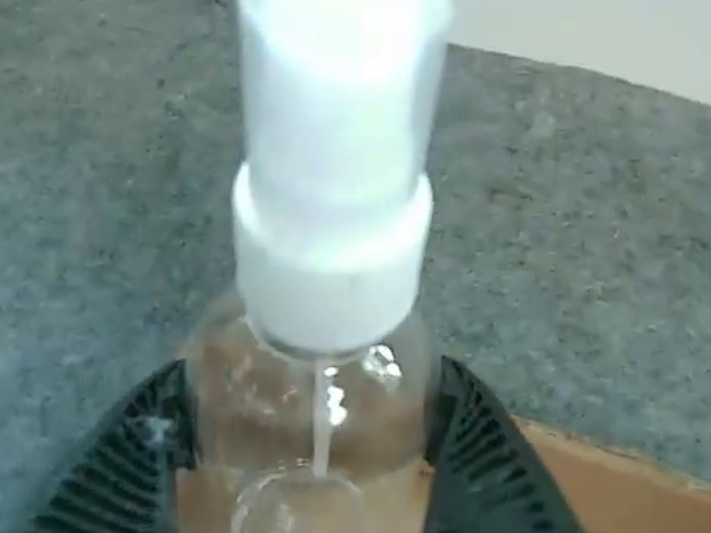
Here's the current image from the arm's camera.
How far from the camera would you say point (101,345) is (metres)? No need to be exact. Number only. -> 0.20
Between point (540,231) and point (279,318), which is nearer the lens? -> point (279,318)
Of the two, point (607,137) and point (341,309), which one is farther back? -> point (607,137)
